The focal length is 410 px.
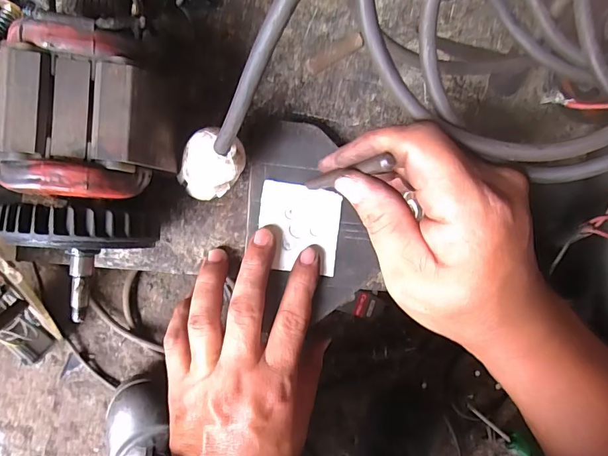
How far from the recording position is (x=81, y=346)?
0.543 meters

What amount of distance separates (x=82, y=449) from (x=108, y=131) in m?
0.527

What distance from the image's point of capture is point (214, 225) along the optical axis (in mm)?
281

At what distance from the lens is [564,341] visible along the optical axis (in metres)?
0.201

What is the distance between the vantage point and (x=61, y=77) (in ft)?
0.631

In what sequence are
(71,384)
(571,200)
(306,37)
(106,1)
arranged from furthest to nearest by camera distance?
(71,384) → (306,37) → (571,200) → (106,1)

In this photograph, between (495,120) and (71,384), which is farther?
(71,384)

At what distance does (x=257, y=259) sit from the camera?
0.257 m

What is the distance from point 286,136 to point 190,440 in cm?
20.4

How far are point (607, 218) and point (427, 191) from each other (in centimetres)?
10.6

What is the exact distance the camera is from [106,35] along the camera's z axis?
19.4 cm

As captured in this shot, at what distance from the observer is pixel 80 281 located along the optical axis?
0.741 feet

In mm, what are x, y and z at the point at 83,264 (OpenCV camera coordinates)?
(-123, 20, 226)

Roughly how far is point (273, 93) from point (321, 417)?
49.0 centimetres

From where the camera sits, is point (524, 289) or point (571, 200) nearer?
point (524, 289)

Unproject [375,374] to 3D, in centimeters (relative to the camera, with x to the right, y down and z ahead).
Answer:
(10.8, 22.1, 61.3)

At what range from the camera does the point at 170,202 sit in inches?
10.82

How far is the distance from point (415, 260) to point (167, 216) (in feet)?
0.553

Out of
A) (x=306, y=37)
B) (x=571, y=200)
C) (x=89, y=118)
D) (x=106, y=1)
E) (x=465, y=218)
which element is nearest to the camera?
(x=465, y=218)

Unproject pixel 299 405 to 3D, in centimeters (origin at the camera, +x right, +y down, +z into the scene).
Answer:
(-0.4, 12.7, 29.0)

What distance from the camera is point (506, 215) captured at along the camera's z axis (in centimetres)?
17.2

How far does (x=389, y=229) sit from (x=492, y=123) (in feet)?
0.586

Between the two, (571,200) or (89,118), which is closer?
(89,118)
